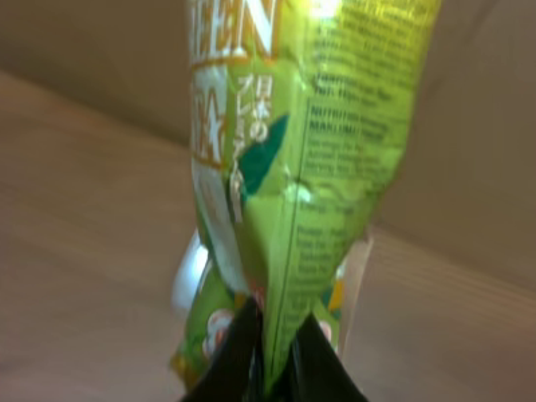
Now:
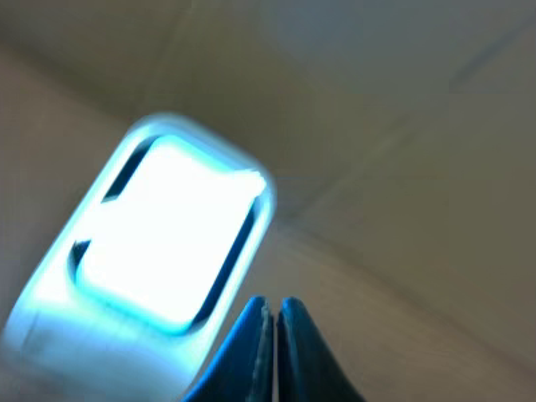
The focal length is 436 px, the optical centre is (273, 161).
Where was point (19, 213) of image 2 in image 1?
[177, 235]
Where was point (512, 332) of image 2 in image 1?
out of view
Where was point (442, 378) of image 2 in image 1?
[499, 322]
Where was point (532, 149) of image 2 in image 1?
[504, 135]
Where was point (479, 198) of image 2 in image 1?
[485, 176]
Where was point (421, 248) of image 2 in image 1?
[462, 221]
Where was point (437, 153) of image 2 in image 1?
[440, 149]
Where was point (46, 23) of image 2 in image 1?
[171, 115]
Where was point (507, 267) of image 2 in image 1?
[534, 226]
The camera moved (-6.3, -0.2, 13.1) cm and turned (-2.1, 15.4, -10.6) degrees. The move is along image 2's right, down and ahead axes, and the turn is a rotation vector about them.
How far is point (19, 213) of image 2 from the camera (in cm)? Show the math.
Same point in image 1: (177, 235)
Lens distortion: small
With the camera's turn undone = (177, 235) rotated by (2.1, -15.4, 10.6) degrees = (32, 193)
Parallax in y = 193 - 213 = -20 px
Pixels from centre = 193 - 161 = 32 px
Depth = (focal length · move down - pixels from centre · move ahead) / parallax = (436 · (-0.2) - 32 · 13.1) / (-20) = (-87.2 - 419.2) / (-20) = -506.4 / (-20) = 25.3 cm
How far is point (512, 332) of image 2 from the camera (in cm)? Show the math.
Same point in image 1: out of view, so can't triangulate
Depth ≈ 38.9 cm
